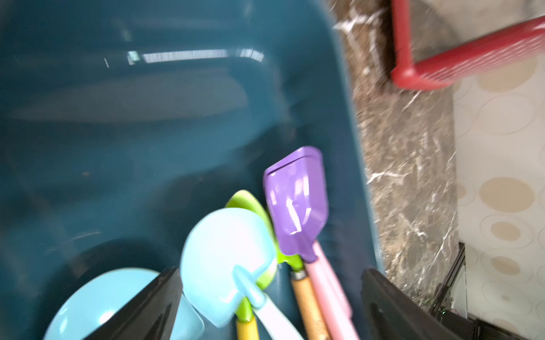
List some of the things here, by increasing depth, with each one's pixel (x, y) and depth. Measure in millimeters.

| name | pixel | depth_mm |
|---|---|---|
| light blue bowl | [94, 303] | 115 |
| dark blue plastic bin | [124, 124] | 130 |
| light blue toy shovel | [224, 255] | 142 |
| purple toy shovel | [295, 187] | 185 |

